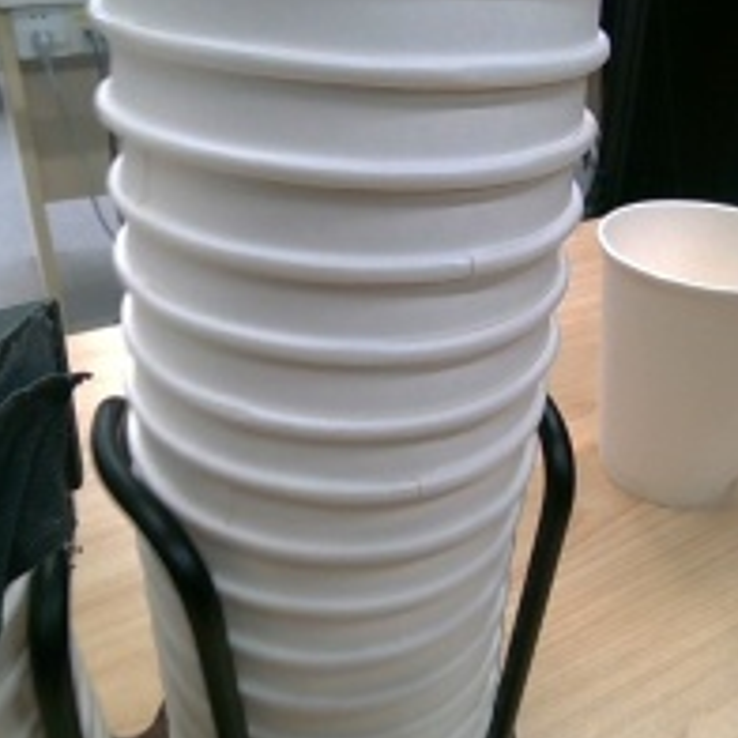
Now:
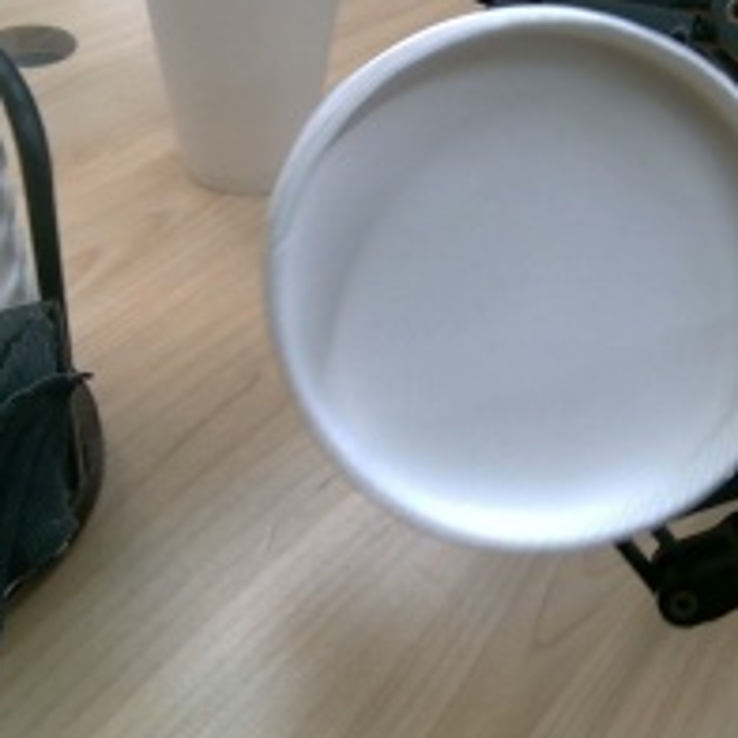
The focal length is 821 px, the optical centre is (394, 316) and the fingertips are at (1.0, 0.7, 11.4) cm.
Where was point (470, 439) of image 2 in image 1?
out of view
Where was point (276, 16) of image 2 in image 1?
[736, 343]
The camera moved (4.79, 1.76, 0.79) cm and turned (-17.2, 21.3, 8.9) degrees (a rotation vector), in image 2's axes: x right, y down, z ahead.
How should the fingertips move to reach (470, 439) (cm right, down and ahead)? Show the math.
In image 1: out of view, so can't triangulate
Depth: about 9.6 cm
Right of the camera = (x - centre x) * depth / focal length = (470 - 394) * 9.6 / 821 = 0.9 cm
Down from the camera = (y - centre y) * depth / focal length = (439 - 316) * 9.6 / 821 = 1.4 cm
Offset = (right, down, depth) - fingertips = (0.9, 1.4, 9.6) - (1.0, 0.7, 11.4) = (-0.1, 0.7, -1.8) cm
Between the fingers? yes
